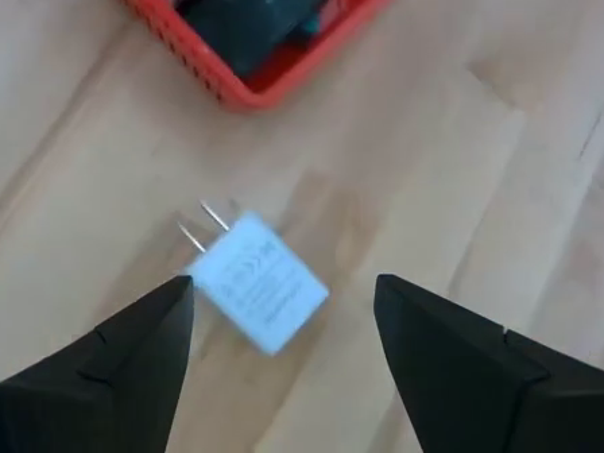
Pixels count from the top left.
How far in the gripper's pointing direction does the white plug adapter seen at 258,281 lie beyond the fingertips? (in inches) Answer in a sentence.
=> Along the gripper's pointing direction, the white plug adapter seen at 258,281 lies ahead of the fingertips by 2.2 in.
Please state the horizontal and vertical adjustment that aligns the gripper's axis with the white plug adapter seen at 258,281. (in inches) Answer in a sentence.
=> The in-plane displacement from the gripper axis to the white plug adapter seen at 258,281 amounts to 0.2 in left and 1.1 in down.
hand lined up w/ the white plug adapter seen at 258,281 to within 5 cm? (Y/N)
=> Y
